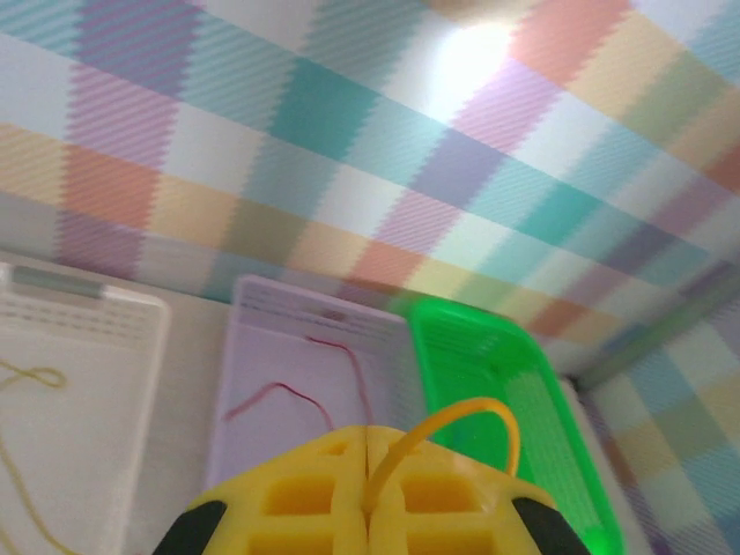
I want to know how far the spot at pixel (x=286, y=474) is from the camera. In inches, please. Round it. about 3 in
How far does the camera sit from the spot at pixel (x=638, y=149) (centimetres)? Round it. about 54 cm
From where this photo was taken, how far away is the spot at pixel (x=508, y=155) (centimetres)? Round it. about 53 cm
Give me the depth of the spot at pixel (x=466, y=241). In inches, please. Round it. about 24 in
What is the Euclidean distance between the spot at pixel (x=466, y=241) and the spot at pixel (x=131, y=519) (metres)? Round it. about 0.49 m
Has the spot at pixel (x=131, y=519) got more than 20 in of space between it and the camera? no
